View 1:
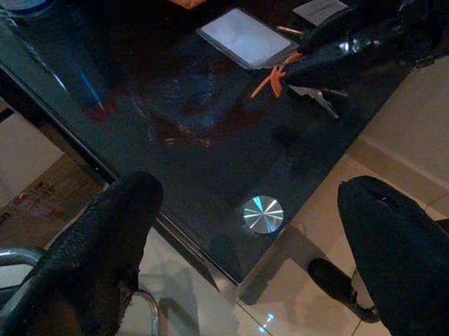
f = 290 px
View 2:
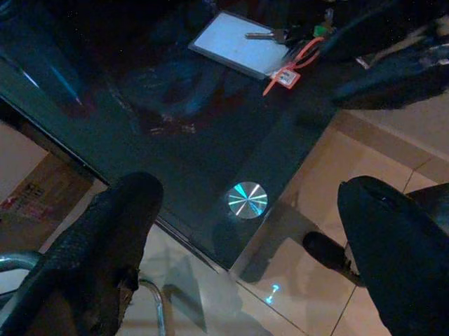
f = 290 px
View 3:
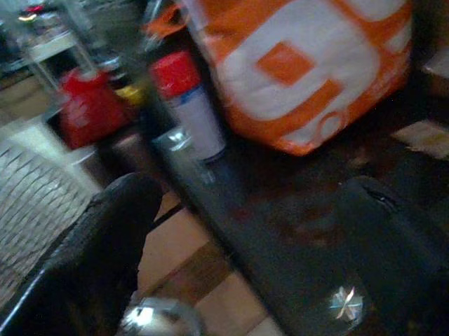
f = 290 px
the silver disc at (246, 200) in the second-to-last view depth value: 8.2 inches.
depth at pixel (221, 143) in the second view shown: 8.9 inches.
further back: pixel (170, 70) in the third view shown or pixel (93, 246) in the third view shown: Pixel (170, 70) in the third view shown.
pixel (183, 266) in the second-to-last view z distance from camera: 29.1 inches.
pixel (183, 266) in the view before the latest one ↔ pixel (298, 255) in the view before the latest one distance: 11.8 inches.
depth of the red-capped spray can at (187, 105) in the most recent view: 17.1 inches.
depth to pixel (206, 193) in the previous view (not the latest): 8.4 inches.
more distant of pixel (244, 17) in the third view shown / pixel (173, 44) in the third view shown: Pixel (173, 44) in the third view shown.
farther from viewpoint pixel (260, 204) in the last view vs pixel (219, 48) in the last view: Pixel (260, 204) in the last view.
